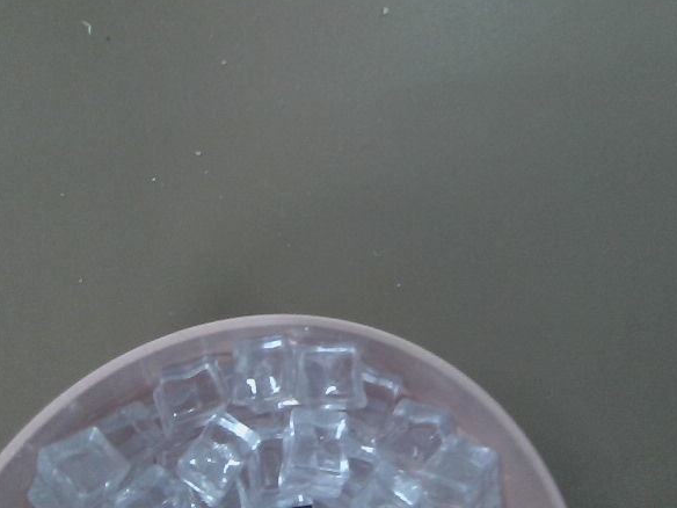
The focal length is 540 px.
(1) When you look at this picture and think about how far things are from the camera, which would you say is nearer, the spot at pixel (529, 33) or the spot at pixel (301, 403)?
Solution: spot at pixel (301, 403)
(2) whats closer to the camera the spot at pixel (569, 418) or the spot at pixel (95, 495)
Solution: spot at pixel (95, 495)
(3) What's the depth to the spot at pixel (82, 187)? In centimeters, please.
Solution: 25.7
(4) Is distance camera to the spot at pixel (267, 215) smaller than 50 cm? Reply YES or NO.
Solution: YES
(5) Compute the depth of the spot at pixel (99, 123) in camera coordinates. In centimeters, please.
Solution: 26.2
